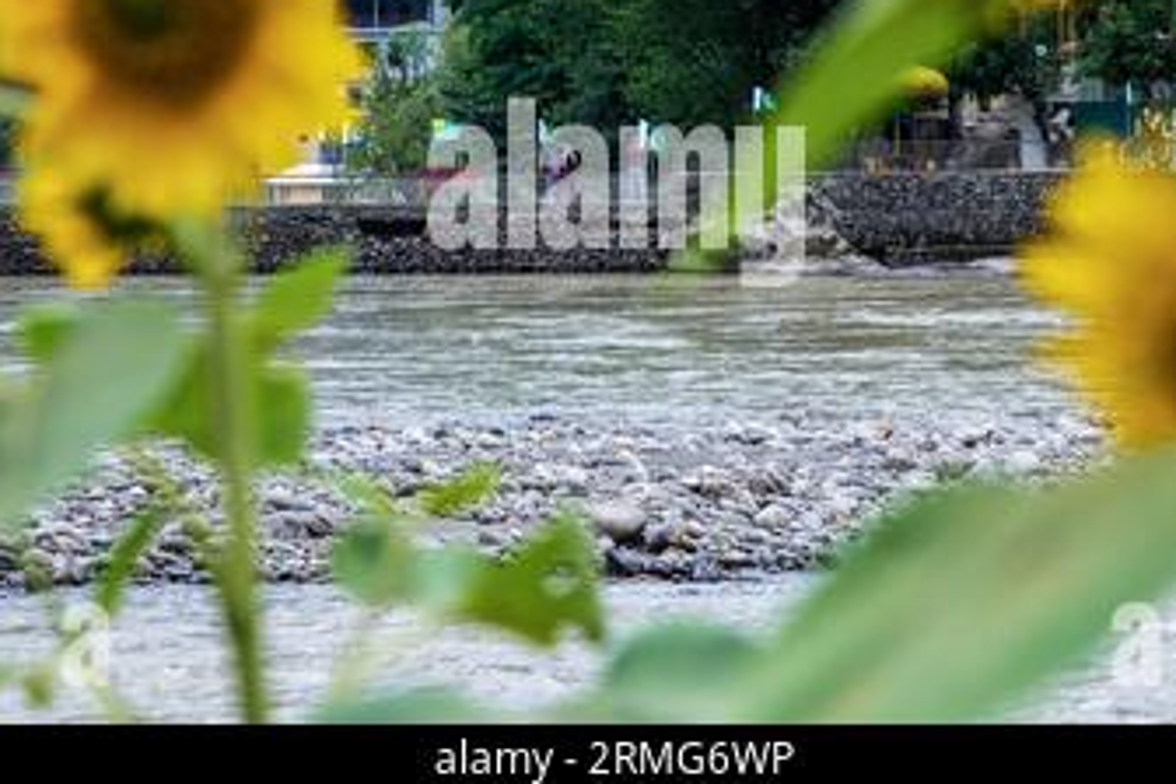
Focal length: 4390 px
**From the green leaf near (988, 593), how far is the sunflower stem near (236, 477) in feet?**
~1.3 ft

